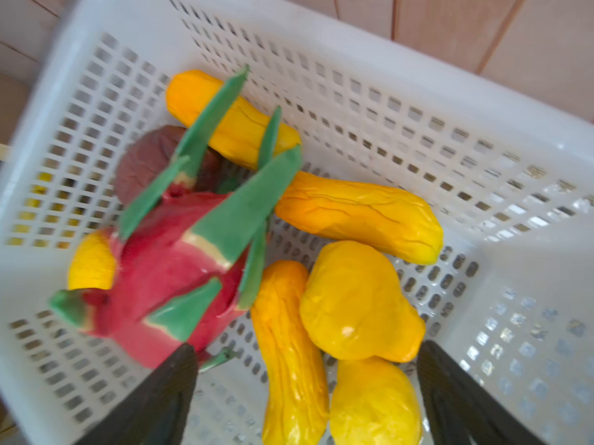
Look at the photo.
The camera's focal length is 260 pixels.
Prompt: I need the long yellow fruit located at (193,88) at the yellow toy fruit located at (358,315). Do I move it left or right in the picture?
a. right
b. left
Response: a. right

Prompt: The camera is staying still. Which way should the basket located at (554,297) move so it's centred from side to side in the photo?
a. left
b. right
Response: a. left

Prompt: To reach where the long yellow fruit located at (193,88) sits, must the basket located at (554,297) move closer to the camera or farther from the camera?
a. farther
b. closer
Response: a. farther

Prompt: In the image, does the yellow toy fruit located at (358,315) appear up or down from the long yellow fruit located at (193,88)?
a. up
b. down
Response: b. down

